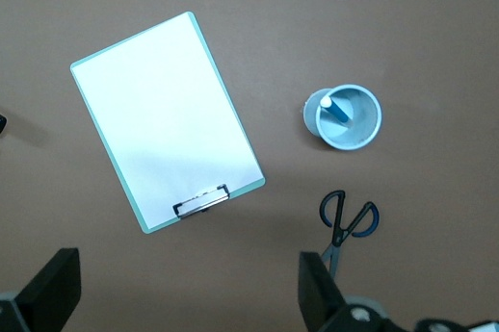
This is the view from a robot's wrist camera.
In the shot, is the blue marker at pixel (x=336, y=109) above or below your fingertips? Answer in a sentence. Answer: In the shot, the blue marker at pixel (x=336, y=109) is above the fingertips.
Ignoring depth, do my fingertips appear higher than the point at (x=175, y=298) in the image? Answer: Yes.
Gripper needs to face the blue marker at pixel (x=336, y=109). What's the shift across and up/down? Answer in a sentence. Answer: Aligning the claw with the blue marker at pixel (x=336, y=109) in the gripper frame takes 18.2 cm right and 4.0 cm up.
